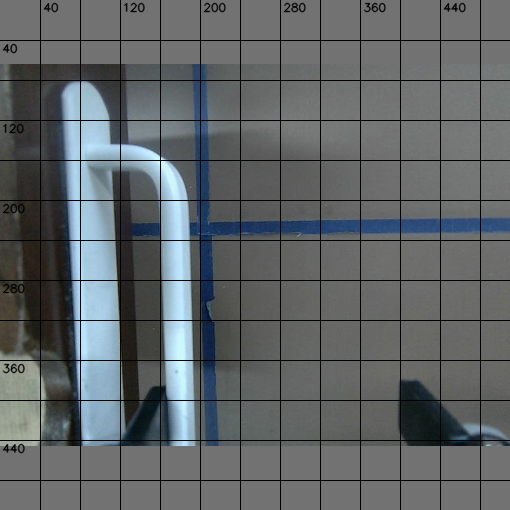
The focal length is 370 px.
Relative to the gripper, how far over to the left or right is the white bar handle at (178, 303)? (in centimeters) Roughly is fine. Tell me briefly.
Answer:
From here, 4 cm left.
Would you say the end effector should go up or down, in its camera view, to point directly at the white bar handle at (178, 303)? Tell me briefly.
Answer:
The answer is up.
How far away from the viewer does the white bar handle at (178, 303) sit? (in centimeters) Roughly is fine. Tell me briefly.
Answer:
14 cm or so.
